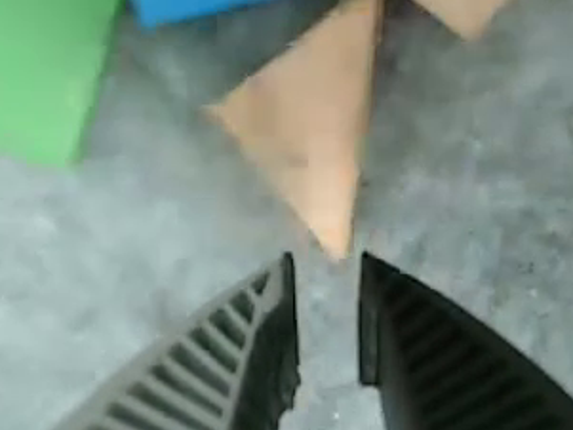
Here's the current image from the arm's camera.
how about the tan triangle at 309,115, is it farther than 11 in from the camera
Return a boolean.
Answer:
false
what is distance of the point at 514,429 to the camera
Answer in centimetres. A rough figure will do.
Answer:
9
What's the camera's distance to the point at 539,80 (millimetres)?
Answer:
129
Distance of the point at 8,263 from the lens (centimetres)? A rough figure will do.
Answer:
16
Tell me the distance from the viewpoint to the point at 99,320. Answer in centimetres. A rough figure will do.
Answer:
16
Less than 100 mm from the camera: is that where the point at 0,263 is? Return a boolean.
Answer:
false
